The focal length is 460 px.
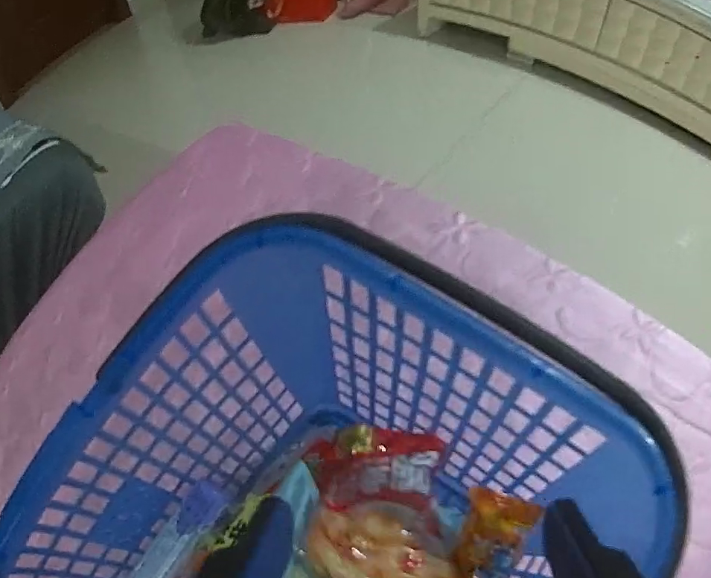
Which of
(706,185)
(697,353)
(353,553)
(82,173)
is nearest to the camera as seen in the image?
(353,553)

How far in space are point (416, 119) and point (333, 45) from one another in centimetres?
53.2

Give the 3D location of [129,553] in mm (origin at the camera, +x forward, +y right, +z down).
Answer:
(177, -118, 121)

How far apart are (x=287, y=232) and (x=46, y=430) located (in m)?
0.253

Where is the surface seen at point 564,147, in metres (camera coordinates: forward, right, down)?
(0.993, 0.488, -0.367)

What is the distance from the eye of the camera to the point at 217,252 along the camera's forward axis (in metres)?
0.167

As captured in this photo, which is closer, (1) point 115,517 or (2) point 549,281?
(1) point 115,517

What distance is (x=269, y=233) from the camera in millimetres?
166

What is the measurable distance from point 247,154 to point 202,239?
3.85 inches

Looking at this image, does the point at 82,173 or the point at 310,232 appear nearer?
the point at 310,232

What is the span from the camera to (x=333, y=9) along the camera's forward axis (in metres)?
1.494

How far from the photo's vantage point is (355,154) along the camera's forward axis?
1025mm

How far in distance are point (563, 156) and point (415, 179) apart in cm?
36.5

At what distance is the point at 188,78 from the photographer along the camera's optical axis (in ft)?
4.501

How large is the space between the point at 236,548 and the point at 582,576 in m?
0.076

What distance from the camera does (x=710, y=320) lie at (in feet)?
2.340

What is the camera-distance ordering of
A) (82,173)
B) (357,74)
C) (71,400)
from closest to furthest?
1. (71,400)
2. (82,173)
3. (357,74)

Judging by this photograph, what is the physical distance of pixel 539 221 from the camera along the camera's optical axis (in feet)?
2.858

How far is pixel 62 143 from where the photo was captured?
532 millimetres

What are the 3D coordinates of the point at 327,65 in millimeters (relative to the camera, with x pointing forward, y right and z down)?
(1281, -102, -690)

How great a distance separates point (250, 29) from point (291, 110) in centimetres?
62.4

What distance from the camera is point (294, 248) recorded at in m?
0.175

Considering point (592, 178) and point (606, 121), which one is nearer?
point (592, 178)
